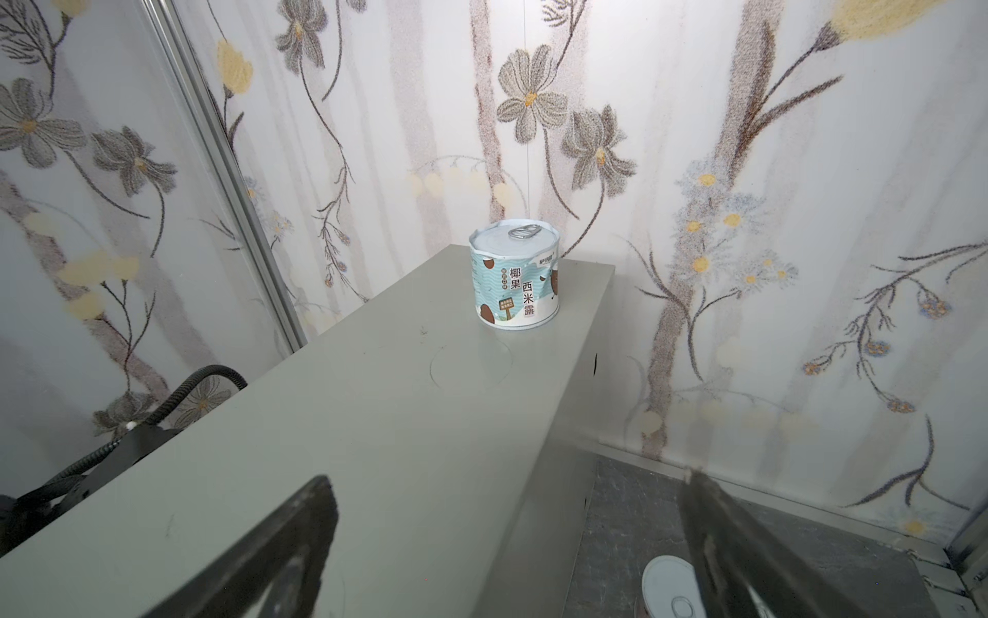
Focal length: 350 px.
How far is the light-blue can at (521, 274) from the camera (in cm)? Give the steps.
True size ≈ 6.7 cm
Edge pixels: (472, 274), (557, 274)
Apparent size = 557 − 472 = 85 px
Distance = focal length × true size / apparent size = 350 × 6.7 / 85 = 27.6 cm
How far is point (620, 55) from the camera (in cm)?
38.6
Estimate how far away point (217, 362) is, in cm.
71.9
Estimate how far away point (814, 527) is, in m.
0.478
